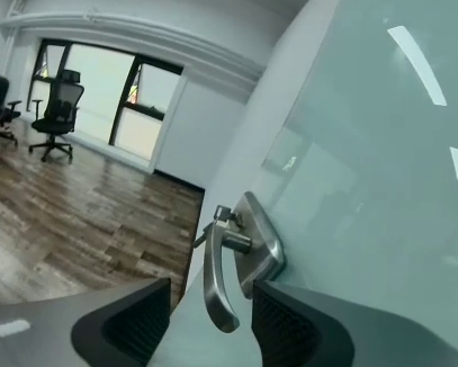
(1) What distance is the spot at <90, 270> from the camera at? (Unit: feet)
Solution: 2.7
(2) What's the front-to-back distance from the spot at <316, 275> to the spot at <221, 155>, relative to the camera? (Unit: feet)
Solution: 7.7
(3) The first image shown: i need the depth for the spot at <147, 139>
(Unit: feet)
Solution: 8.2
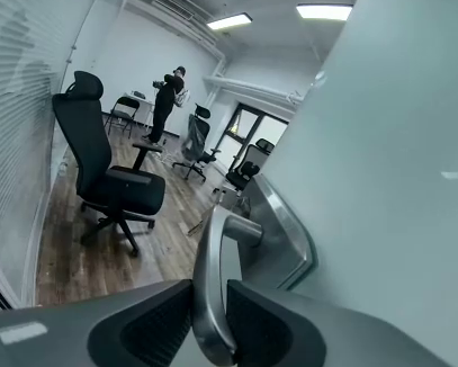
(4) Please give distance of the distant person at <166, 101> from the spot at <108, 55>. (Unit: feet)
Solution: 5.2
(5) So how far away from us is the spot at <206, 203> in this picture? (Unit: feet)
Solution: 7.6
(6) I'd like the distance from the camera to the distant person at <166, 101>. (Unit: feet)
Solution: 8.8
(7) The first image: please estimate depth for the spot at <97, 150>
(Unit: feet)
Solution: 7.4
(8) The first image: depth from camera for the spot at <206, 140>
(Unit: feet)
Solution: 7.8
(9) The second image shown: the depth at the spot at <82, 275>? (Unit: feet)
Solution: 2.4
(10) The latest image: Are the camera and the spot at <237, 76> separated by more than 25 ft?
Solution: No
